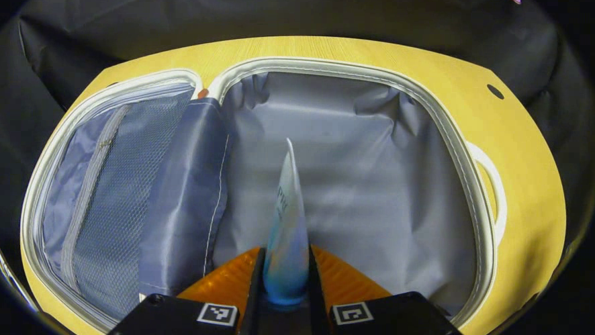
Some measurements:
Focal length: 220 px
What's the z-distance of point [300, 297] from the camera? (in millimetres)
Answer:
approx. 106 millimetres
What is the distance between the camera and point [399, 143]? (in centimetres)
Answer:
approx. 20.8 centimetres
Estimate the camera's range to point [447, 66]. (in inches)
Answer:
approx. 13.7 inches
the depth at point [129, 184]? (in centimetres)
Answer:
approx. 14.1 centimetres
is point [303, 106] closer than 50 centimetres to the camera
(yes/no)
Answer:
yes
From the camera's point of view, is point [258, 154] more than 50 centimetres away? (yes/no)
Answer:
no
